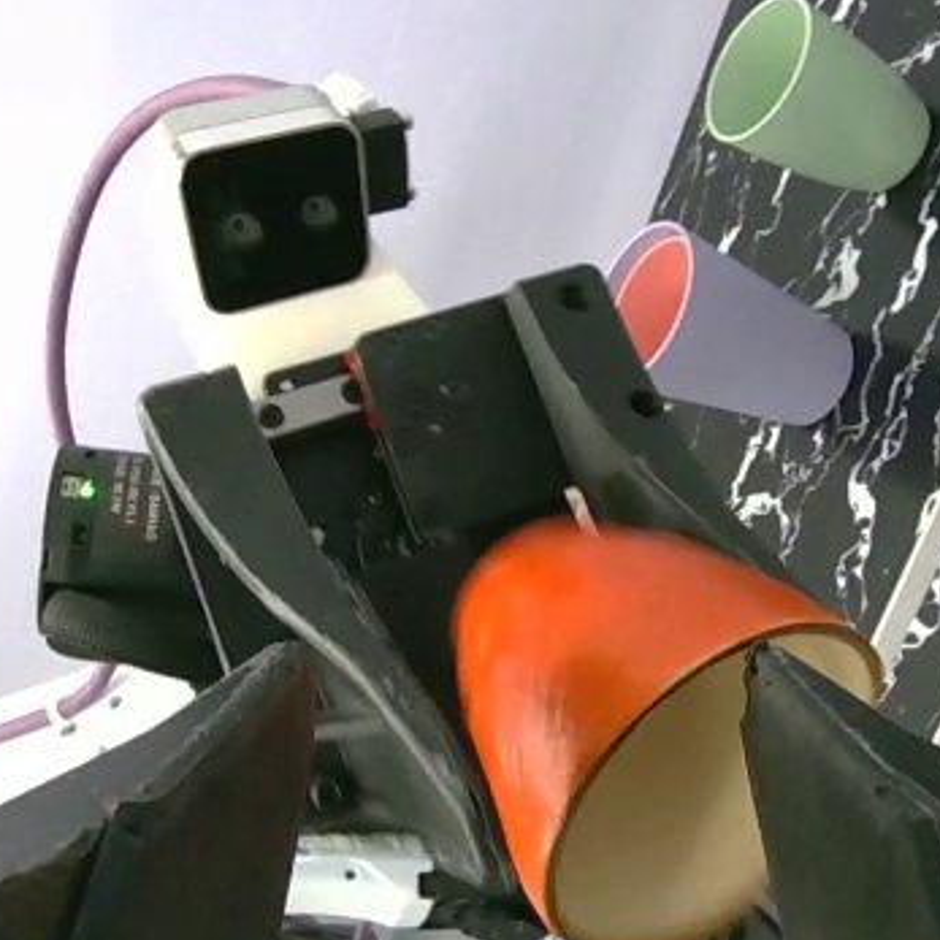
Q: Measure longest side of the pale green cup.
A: Roughly 4.7 in
